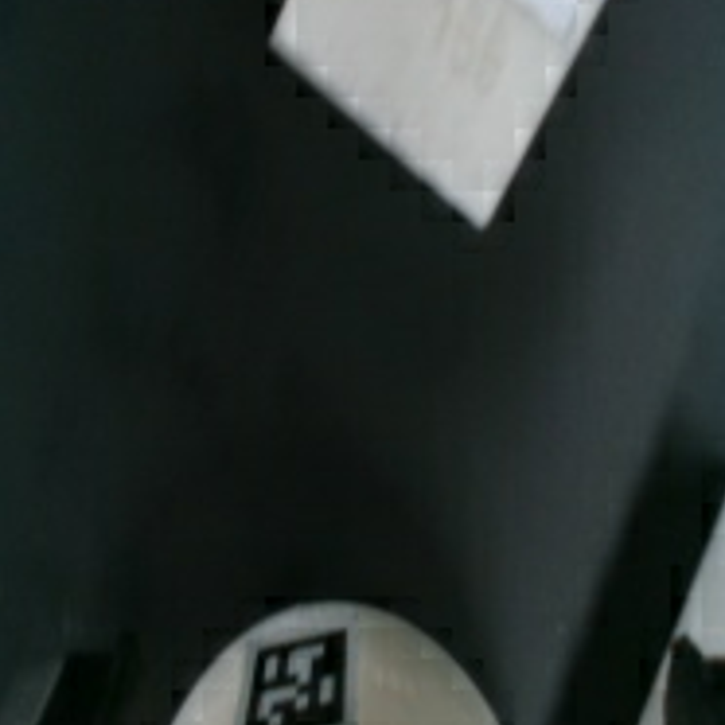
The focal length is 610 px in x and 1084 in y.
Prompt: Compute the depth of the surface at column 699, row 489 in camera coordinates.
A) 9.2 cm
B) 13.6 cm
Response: B

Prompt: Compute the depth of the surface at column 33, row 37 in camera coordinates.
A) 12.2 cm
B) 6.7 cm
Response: A

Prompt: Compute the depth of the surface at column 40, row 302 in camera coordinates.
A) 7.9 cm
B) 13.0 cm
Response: B

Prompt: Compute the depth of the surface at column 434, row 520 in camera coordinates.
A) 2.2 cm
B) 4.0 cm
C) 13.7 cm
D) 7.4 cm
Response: C

